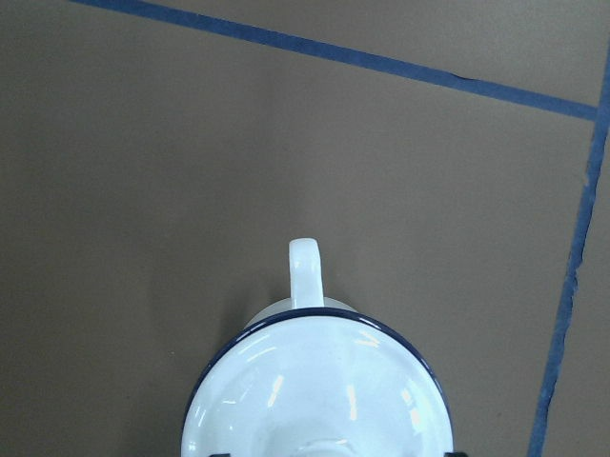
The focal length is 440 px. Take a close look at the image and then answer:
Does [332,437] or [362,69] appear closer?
[332,437]

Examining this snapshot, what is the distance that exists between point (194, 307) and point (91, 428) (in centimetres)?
9.8

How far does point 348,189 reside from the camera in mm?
279

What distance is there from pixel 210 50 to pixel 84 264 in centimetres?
15.4

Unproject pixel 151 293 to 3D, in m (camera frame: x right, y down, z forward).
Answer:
(-0.095, 0.039, 0.274)

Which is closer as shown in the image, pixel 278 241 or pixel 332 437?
pixel 332 437

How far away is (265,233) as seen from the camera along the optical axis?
0.907 feet

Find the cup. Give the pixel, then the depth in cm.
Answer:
(304,276), 20.2 cm

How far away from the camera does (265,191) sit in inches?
10.91

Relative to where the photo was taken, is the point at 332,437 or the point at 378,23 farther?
the point at 378,23

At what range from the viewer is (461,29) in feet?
0.926

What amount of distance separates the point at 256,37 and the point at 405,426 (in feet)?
0.770

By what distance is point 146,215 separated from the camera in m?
0.275

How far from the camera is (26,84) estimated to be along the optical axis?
0.900 ft

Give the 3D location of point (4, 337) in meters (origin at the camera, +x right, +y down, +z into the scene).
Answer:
(-0.185, 0.066, 0.271)

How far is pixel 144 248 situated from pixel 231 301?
63 mm

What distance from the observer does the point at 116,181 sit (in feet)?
0.901

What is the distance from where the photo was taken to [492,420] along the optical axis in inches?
10.99
